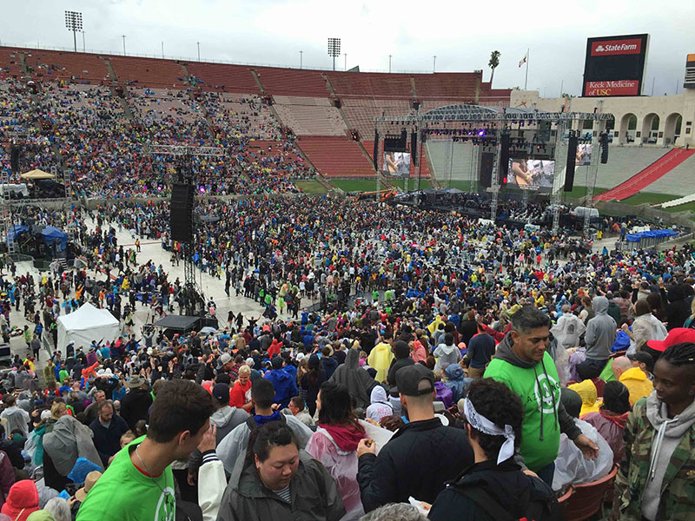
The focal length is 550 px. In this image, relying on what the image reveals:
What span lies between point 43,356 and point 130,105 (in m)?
47.2

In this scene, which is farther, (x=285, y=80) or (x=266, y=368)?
(x=285, y=80)

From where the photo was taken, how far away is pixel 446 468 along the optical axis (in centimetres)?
305

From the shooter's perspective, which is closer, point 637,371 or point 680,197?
point 637,371

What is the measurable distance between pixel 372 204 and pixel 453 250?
17.9 meters

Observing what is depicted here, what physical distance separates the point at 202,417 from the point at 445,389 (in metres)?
3.75

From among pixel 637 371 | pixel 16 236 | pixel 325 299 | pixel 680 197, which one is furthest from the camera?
pixel 680 197

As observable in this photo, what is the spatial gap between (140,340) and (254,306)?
5369 millimetres

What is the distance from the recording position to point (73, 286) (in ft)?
75.7

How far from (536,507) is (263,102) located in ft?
226

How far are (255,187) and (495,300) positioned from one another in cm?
3661

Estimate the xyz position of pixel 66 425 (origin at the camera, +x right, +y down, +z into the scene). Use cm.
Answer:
(-263, 155, 518)

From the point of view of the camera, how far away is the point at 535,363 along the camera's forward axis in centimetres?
347

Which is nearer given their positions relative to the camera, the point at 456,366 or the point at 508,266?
the point at 456,366

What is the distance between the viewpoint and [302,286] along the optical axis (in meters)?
22.8

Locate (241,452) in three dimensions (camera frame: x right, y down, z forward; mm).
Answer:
(-725, 1323, 3803)

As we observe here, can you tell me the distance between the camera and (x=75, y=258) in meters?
26.4

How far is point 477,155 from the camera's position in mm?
51062

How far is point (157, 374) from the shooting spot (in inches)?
428

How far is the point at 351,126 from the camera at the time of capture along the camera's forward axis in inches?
2704

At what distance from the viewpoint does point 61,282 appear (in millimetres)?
22781

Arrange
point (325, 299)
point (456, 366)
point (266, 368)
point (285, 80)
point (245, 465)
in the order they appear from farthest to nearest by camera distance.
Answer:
point (285, 80), point (325, 299), point (266, 368), point (456, 366), point (245, 465)

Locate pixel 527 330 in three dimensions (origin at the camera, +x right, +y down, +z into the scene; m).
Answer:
(1.11, 0.43, 3.42)
